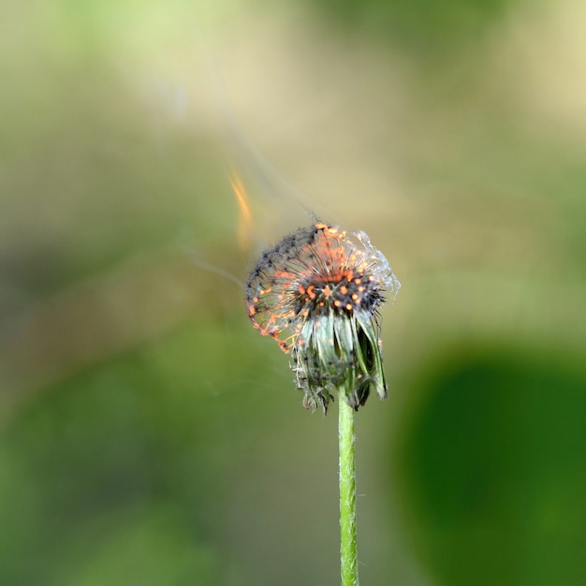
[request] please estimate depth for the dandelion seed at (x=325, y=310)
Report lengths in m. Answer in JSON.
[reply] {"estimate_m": 0.155}
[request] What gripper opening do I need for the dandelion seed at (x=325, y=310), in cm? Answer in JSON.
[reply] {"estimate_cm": 2.5}
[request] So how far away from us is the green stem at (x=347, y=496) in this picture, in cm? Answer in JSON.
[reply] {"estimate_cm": 15.4}
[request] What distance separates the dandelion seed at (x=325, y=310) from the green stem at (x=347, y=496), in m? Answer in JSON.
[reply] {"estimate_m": 0.031}
